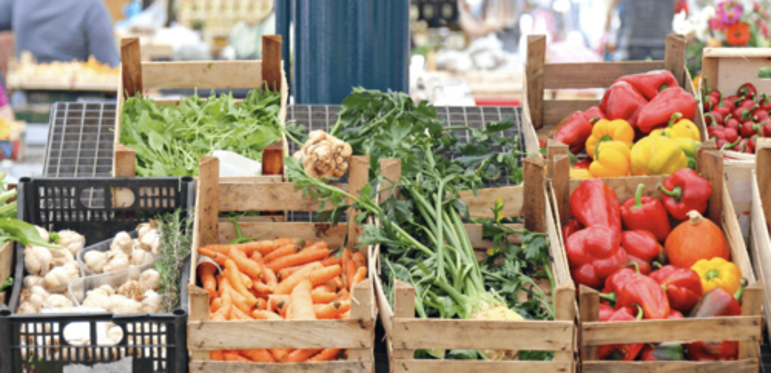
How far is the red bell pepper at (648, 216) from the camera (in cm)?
242.2
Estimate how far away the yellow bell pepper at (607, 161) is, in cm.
267.4
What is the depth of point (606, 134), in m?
2.803
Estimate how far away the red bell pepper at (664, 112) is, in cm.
281.1
